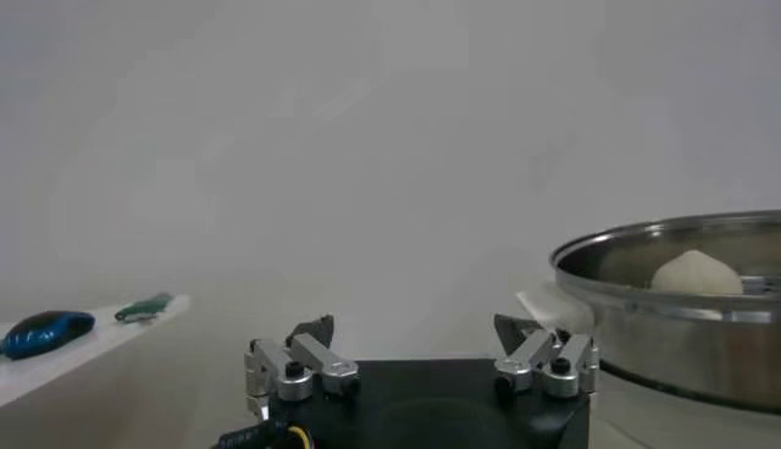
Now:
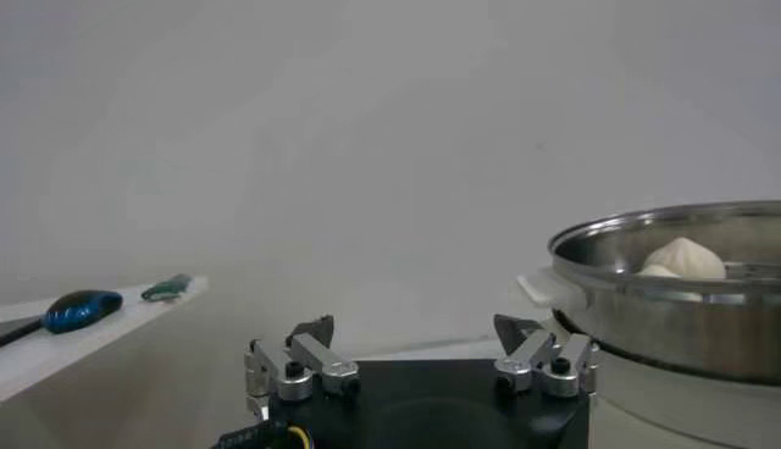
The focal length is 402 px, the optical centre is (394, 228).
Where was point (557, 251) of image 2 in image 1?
[559, 265]
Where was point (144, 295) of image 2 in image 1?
[118, 316]
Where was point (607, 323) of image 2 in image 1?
[615, 344]
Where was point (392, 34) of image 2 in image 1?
[383, 43]
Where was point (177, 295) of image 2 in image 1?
[154, 316]
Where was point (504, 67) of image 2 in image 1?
[500, 76]
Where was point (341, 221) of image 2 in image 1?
[332, 236]
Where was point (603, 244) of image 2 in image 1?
[609, 258]
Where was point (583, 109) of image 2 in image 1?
[583, 117]
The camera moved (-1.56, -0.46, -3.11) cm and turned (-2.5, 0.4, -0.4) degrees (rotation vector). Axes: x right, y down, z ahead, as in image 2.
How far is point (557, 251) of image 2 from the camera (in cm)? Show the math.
Same point in image 1: (559, 265)
Lens distortion: small
Corrected for the turn = (559, 265) rotated by (2.5, -0.4, 0.4) degrees = (555, 248)
Parallax in y = 248 - 251 = -3 px, too small to triangulate
Depth ≈ 44.0 cm
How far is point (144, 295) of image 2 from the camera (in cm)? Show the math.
Same point in image 1: (118, 316)
Lens distortion: small
Corrected for the turn = (118, 316) rotated by (2.5, -0.4, 0.4) degrees = (116, 296)
Parallax in x = 116 - 144 = -28 px
Pixels from centre = 116 - 394 = -278 px
Depth = (focal length * move right - pixels from centre * move ahead) / parallax = (402 * (-1.56) - (-278) * (-3.11)) / (-28) = (-627.12 - 864.58) / (-28) = -1491.7 / (-28) = 53.3 cm
